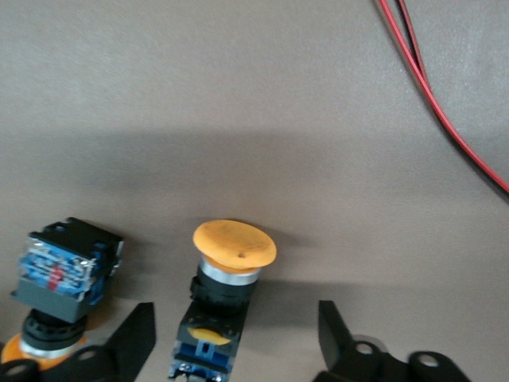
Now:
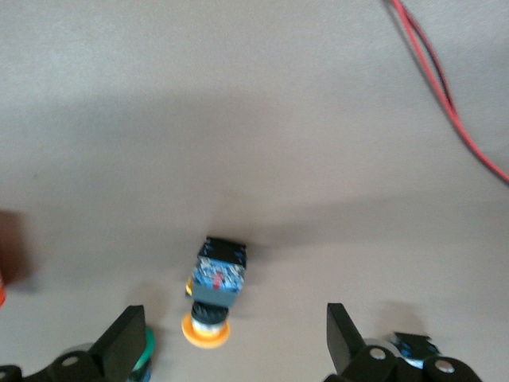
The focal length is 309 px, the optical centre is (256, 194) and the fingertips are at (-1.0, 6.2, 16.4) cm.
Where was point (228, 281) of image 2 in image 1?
[68, 279]
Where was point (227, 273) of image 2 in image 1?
[69, 267]
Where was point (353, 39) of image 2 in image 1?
out of view
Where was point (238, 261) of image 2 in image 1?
[91, 253]
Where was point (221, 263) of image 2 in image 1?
[64, 251]
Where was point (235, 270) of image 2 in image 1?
[81, 266]
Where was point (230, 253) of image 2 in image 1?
[87, 242]
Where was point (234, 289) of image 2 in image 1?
[75, 292]
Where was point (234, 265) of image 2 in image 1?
[82, 257]
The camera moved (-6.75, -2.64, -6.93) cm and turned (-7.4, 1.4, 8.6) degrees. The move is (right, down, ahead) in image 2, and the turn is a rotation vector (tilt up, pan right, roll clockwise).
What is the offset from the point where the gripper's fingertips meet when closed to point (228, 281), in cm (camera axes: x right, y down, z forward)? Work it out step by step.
Same point in image 1: (68, 279)
Lens distortion: small
Corrected for the turn = (68, 279) rotated by (7.4, -1.4, -8.6) degrees = (76, 265)
Disparity in x = 76 - 228 = -152 px
Pixels from centre = 76 - 256 = -180 px
Depth = (focal length * move right - pixels from centre * move ahead) / disparity = (309 * (-6.75) - (-180) * (-6.93)) / (-152) = (-2085.75 - 1247.4) / (-152) = -3333.15 / (-152) = 21.9 cm
Right of the camera = (x - centre x) * depth / focal length = (228 - 256) * 21.9 / 309 = -2.0 cm
Down from the camera = (y - centre y) * depth / focal length = (281 - 194) * 21.9 / 309 = 6.2 cm
From the fingertips = (right, down, depth) - fingertips = (-2.0, 6.2, 21.9) - (-1.0, 6.2, 16.4) = (-1.0, 0.0, 5.5) cm
Between the fingers? no
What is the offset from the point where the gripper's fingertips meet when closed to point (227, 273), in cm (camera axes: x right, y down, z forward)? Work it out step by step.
Same point in image 1: (69, 267)
Lens distortion: small
Corrected for the turn = (69, 267) rotated by (7.4, -1.4, -8.6) degrees = (74, 254)
Disparity in x = 74 - 227 = -153 px
Pixels from centre = 74 - 256 = -182 px
Depth = (focal length * move right - pixels from centre * move ahead) / disparity = (309 * (-6.75) - (-182) * (-6.93)) / (-153) = (-2085.75 - 1261.26) / (-153) = -3347.01 / (-153) = 21.9 cm
Right of the camera = (x - centre x) * depth / focal length = (227 - 256) * 21.9 / 309 = -2.1 cm
Down from the camera = (y - centre y) * depth / focal length = (273 - 194) * 21.9 / 309 = 5.6 cm
From the fingertips = (right, down, depth) - fingertips = (-2.1, 5.6, 21.9) - (-1.0, 6.2, 16.4) = (-1.1, -0.6, 5.5) cm
Between the fingers? no
